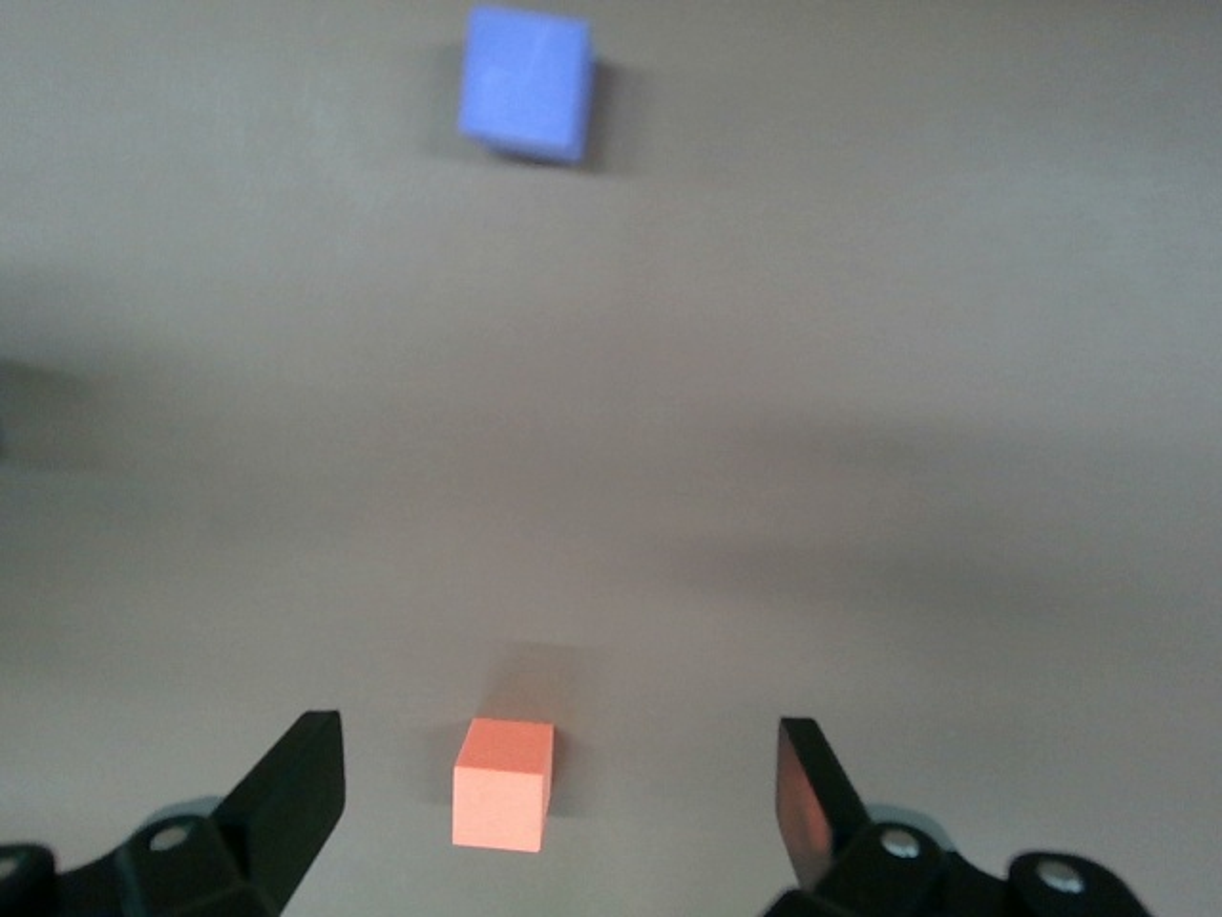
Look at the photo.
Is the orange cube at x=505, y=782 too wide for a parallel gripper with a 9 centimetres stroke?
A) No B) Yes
A) No
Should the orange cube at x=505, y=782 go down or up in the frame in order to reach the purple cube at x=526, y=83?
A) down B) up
B) up
